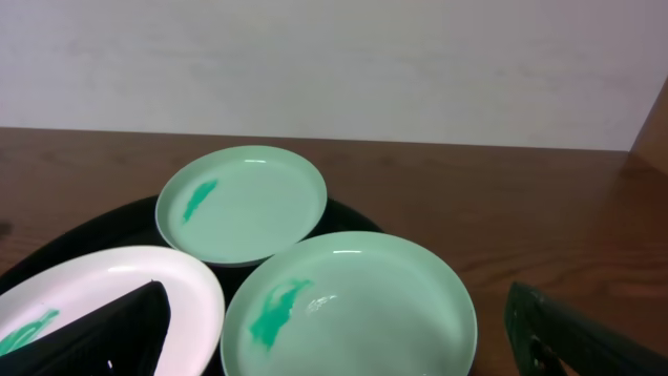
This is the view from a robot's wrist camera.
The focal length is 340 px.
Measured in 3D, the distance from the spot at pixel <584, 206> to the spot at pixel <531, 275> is 178 millimetres.
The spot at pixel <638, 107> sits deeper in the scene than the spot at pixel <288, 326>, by 279 millimetres.
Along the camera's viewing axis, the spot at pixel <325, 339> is 258 millimetres out.
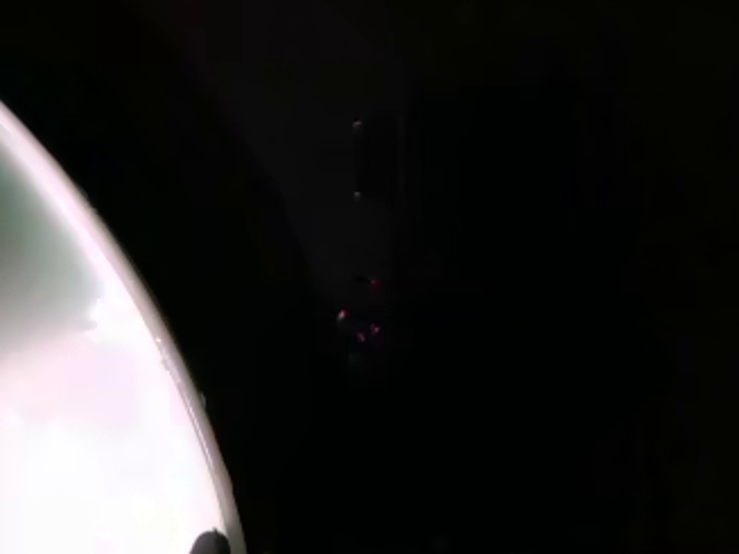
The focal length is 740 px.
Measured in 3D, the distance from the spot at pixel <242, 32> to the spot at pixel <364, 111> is 19 millimetres.
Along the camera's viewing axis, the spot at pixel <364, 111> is 95 millimetres out.
